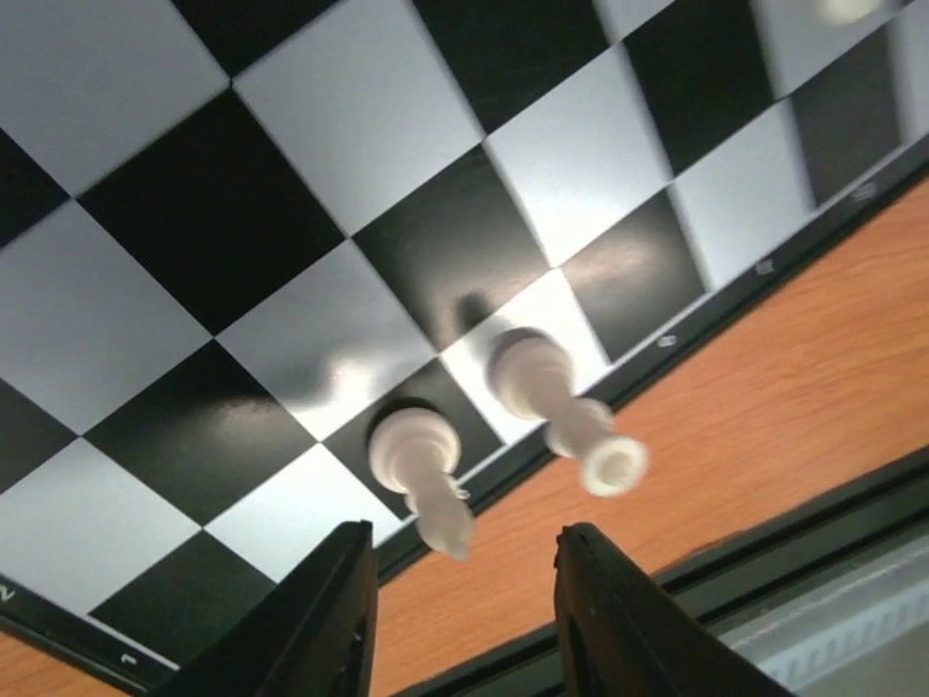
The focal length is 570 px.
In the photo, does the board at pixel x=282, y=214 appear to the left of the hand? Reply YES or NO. YES
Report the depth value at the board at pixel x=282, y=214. 4.0 inches from the camera.
